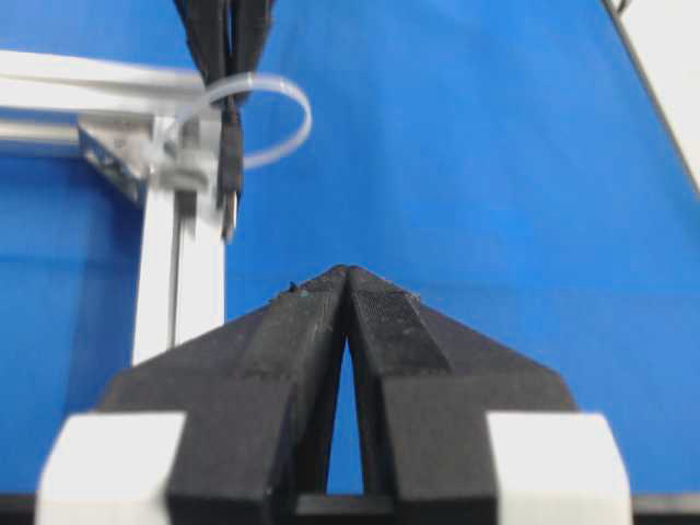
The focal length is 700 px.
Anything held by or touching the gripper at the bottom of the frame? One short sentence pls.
No, the gripper isn't holding or touching anything.
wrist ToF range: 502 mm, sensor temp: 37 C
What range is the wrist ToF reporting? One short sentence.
The wrist ToF reads 502 mm.
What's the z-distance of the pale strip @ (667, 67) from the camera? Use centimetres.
47.5
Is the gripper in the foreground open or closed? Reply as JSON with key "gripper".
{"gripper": "closed"}
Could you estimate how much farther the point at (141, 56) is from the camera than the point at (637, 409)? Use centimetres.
6.8
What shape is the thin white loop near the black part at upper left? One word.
Curved
